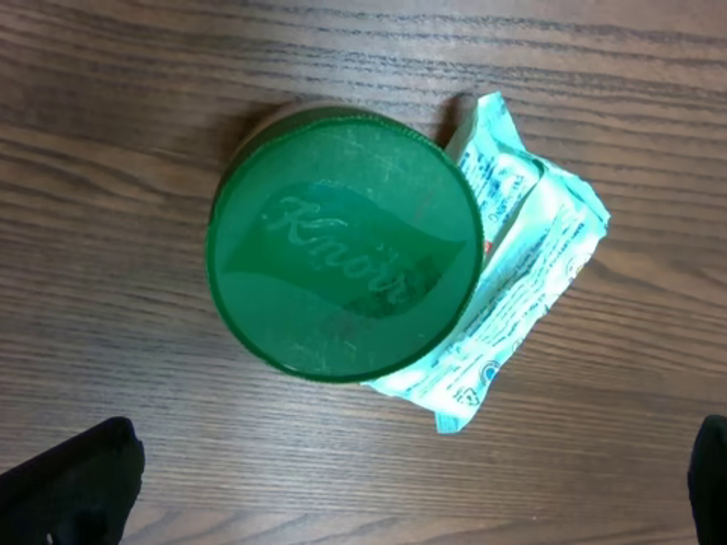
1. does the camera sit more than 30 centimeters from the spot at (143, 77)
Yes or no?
no
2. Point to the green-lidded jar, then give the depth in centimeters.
(347, 239), 11 centimeters
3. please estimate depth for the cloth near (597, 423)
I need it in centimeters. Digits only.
not in view
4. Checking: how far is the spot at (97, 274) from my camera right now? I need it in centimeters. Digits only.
19
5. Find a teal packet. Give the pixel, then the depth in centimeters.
(517, 259), 18 centimeters
